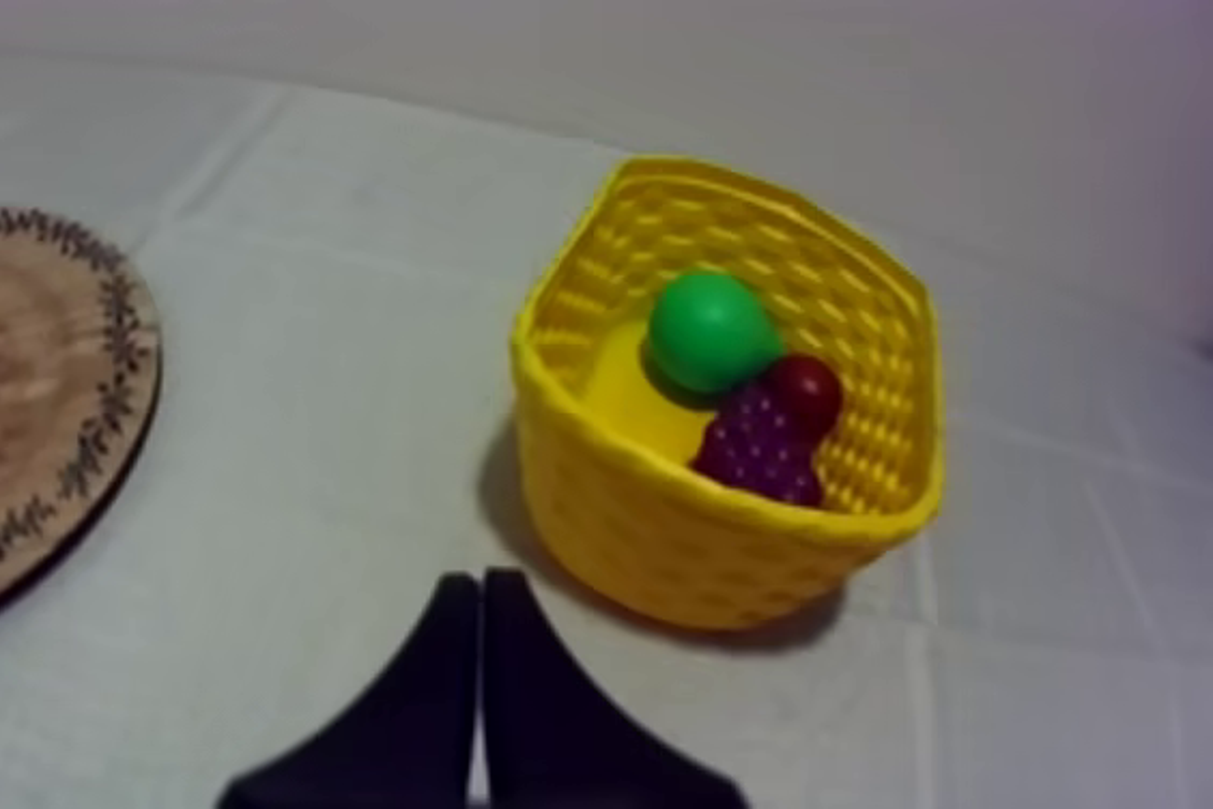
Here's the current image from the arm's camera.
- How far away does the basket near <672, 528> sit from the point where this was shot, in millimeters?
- Estimated at 289 millimeters.
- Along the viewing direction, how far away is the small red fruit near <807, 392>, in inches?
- It's 15.8 inches away.
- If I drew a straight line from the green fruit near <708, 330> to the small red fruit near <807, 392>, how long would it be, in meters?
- ~0.060 meters
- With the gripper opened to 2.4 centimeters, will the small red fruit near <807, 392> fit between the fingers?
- No.
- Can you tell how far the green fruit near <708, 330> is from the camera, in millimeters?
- The camera is 416 millimeters from the green fruit near <708, 330>.
